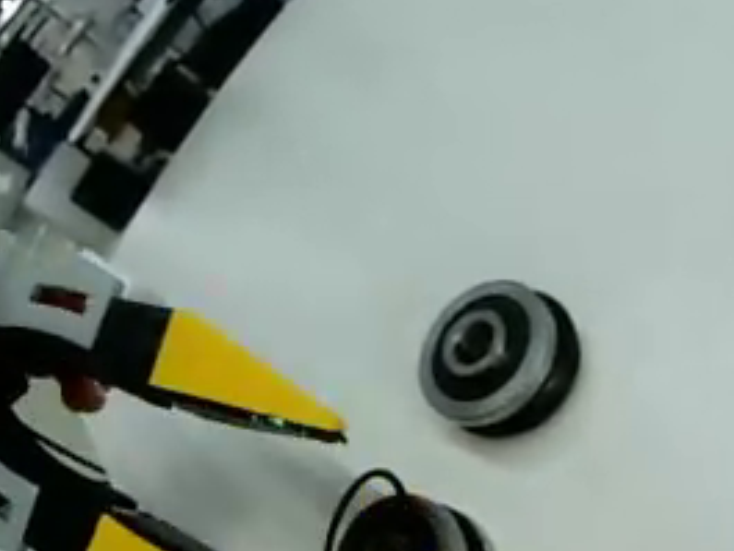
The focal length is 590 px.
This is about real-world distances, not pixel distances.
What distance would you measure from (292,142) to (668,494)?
313 millimetres

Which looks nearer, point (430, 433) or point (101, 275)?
point (101, 275)

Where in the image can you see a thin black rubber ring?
[358,497]

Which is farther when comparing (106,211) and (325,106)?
(106,211)

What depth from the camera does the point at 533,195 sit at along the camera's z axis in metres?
0.195

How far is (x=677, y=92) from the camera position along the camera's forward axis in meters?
0.172

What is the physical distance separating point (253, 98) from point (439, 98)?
0.889 feet

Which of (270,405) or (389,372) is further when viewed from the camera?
(389,372)

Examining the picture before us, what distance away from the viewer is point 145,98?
354.7 centimetres

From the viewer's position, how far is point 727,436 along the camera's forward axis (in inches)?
4.36

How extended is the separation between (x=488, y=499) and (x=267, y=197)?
24.7 cm

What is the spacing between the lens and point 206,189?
0.445 meters

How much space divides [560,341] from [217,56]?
2862 millimetres

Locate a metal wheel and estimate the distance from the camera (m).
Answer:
[433,535], 0.129 m

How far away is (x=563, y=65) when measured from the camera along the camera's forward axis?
0.727 feet

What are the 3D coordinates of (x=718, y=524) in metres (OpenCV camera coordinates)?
(0.075, 0.055, 0.102)

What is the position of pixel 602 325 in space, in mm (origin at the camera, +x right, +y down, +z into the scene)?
(64, 14, 151)

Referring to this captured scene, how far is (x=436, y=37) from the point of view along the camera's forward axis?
31.4 centimetres

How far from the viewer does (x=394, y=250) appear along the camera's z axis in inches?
9.15
